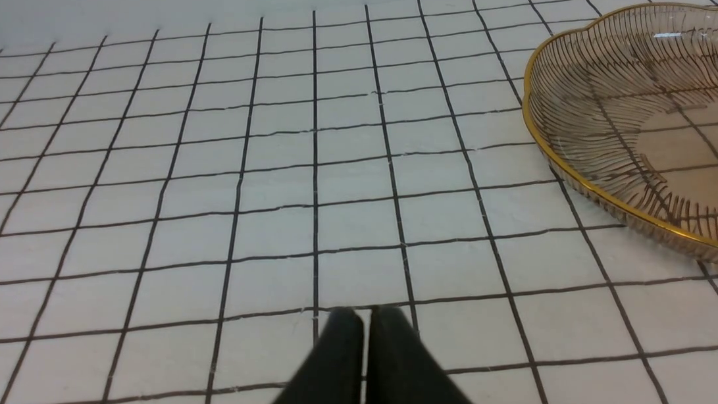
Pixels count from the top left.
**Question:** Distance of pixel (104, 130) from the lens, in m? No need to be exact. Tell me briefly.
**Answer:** From the viewpoint of this photo, pixel (104, 130) is 0.44 m away.

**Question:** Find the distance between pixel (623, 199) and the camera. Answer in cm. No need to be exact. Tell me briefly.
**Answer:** Pixel (623, 199) is at a depth of 34 cm.

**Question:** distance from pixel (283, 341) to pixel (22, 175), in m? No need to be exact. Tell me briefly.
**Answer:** Measured point to point, pixel (283, 341) and pixel (22, 175) are 0.24 m apart.

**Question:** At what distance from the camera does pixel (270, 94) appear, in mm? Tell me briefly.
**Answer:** The camera is separated from pixel (270, 94) by 458 mm.

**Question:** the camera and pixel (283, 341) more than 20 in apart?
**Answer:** No

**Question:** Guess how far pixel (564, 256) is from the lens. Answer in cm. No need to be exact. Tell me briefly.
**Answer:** The depth of pixel (564, 256) is 32 cm.

